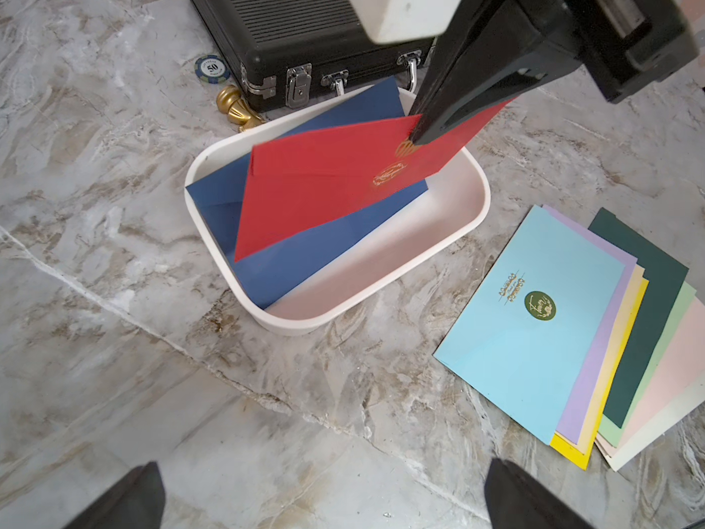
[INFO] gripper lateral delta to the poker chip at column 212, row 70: 12.3 cm left.
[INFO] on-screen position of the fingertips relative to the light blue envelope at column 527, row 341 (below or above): Below.
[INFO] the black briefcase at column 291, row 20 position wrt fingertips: 3.2 cm left, 15.7 cm up and 34.3 cm forward.
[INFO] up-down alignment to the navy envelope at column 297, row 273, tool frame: 3.6 cm down.
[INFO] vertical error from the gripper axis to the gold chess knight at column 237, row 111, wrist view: 8.3 cm up.
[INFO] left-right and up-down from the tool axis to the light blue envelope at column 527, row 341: 19.3 cm right and 10.0 cm down.
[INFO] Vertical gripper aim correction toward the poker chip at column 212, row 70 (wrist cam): Up.
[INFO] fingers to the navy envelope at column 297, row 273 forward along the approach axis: 21.0 cm.
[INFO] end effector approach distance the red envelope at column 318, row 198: 14.6 cm.
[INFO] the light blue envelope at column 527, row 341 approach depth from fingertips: 20.4 cm.
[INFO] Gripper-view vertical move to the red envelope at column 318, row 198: Up.
